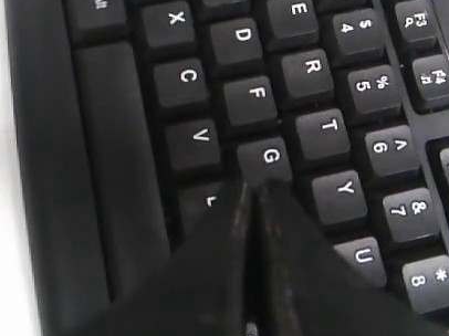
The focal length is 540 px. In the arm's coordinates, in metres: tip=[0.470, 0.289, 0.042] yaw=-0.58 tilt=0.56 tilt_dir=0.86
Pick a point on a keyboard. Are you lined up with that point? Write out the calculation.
Keyboard: pixel (227, 17)
Spot straight below the gripper: (240, 238)
Offset right in the image ≈ -0.006 m
Offset up in the image ≈ 0.067 m
Image right, in the arm's axes = (cos(yaw), sin(yaw)) = (cos(-0.58), sin(-0.58)) = (0.836, -0.548)
Image up, in the arm's axes = (-sin(yaw), cos(yaw)) = (0.548, 0.836)
Move = offset right × image right + offset up × image up = -0.006 × (0.836, -0.548) + 0.067 × (0.548, 0.836) = (0.032, 0.059) m
Target = tip + move = (0.470, 0.289) + (0.032, 0.059) = (0.502, 0.348) m
Distance to move = √(0.032² + 0.059²) = 0.067 m
Lined up (within 0.02 m)? 0.067 ≥ 0.02, so no
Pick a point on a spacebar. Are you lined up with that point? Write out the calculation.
Spacebar: pixel (131, 213)
Spot straight below the gripper: (240, 238)
Offset right in the image ≈ -0.031 m
Offset up in the image ≈ 0.007 m
Image right, in the arm's axes = (cos(yaw), sin(yaw)) = (cos(-0.58), sin(-0.58)) = (0.836, -0.548)
Image up, in the arm's axes = (-sin(yaw), cos(yaw)) = (0.548, 0.836)
Move = offset right × image right + offset up × image up = -0.031 × (0.836, -0.548) + 0.007 × (0.548, 0.836) = (-0.022, 0.023) m
Target = tip + move = (0.470, 0.289) + (-0.022, 0.023) = (0.448, 0.312) m
Distance to move = √((-0.022)² + 0.023²) = 0.032 m
Lined up (within 0.02 m)? 0.032 ≥ 0.02, so no
